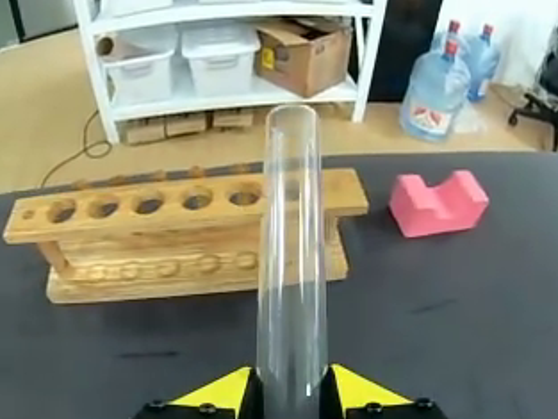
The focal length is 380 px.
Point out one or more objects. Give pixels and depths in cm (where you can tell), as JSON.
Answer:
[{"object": "clear glass tube", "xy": [286, 353]}, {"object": "wooden rack", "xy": [186, 238]}, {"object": "pink block", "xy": [437, 202], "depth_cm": 32.1}]

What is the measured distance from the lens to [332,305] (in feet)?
0.899

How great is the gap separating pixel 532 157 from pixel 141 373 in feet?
1.687

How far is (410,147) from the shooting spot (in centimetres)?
163.6

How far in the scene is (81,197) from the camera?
22.4cm

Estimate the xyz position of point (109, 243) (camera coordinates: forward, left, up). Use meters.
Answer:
(0.270, 0.131, -0.024)

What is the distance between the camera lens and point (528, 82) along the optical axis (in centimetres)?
218.8

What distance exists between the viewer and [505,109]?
196.7cm

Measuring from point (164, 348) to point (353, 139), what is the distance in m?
1.511

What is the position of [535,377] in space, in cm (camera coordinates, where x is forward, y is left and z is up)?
(22.9, -20.5, -13.3)

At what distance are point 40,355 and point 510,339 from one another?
373 mm

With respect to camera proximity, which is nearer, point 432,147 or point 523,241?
point 523,241

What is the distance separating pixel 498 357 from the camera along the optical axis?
0.243m

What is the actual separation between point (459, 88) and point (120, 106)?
4.777 ft

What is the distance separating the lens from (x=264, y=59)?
5.057 ft

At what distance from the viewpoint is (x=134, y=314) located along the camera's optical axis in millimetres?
260

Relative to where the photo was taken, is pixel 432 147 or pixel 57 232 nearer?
pixel 57 232

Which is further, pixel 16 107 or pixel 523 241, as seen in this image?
pixel 16 107
